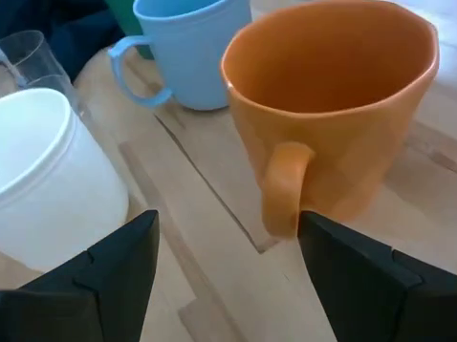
### Tell me how far the end effector's fingertips are from the orange mug. (in inches) Digits only.
4.6

### The handle @ (x=293, y=156) sits on which side of the fingers, left or right?
right

### Give the depth of the handle @ (x=293, y=156) relative to the camera. (in inches) Digits only.
4.6

